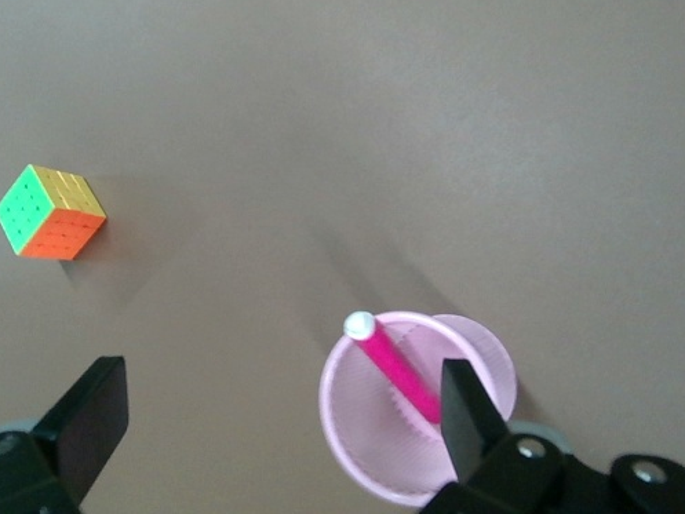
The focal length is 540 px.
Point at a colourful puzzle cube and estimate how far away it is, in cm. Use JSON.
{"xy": [48, 214], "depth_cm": 45.5}
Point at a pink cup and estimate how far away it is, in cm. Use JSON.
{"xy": [386, 445], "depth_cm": 30.6}
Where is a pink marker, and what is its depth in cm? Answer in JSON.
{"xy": [364, 328], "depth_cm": 26.0}
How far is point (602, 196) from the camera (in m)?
0.323
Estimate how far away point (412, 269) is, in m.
0.367
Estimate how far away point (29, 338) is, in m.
0.525
